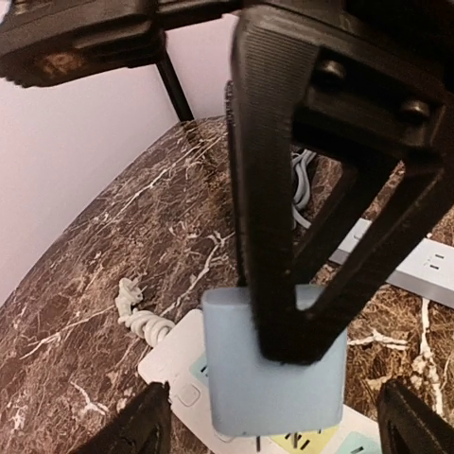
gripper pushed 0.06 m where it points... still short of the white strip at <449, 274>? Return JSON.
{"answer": true}
